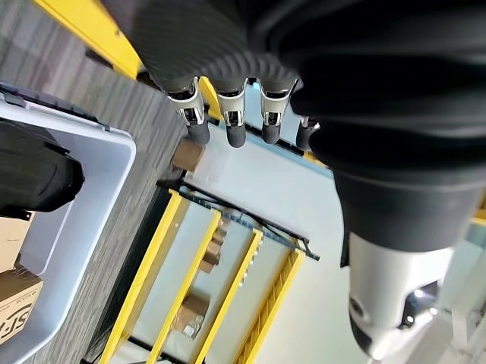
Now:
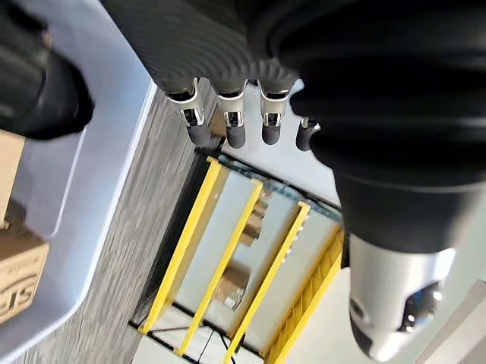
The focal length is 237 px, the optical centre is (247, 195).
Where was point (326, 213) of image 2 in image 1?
[278, 238]
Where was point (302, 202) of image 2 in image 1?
[256, 229]
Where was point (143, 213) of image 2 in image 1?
[102, 245]
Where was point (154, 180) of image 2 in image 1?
[116, 213]
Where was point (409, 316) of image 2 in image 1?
on the gripper
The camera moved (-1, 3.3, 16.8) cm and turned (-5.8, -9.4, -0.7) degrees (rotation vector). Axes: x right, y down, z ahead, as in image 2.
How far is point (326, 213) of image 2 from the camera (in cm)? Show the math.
Match in image 1: (278, 238)
Lens distortion: small
Without the rotation = (278, 238) rotated by (5.8, 9.4, 0.7) degrees = (318, 215)
Shift in x = 318 - 326 = -8 px, too small to triangulate
Depth by eye ~ 147.2 cm
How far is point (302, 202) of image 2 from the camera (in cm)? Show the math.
Match in image 1: (256, 229)
Lens distortion: small
Without the rotation = (256, 229) rotated by (5.8, 9.4, 0.7) degrees = (295, 206)
Shift in x = 295 - 302 = -7 px, too small to triangulate
Depth by eye ~ 140.7 cm
